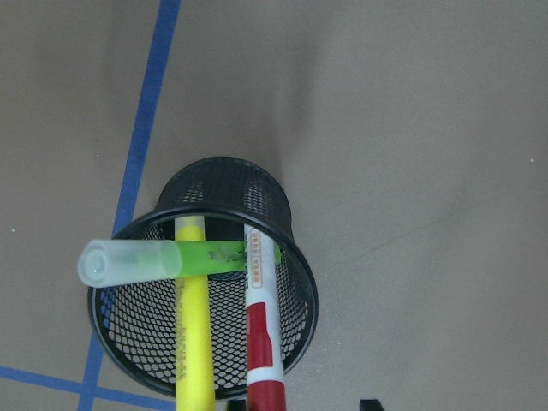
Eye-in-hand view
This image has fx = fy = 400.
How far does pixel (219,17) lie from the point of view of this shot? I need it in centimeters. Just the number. 20.6
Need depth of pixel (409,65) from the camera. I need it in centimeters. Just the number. 21.8
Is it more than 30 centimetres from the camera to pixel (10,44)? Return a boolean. False
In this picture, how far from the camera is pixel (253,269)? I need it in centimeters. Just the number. 18.2
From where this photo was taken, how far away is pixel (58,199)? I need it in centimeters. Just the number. 23.5
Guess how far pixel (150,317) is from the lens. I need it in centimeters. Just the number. 19.1
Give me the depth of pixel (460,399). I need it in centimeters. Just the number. 29.8
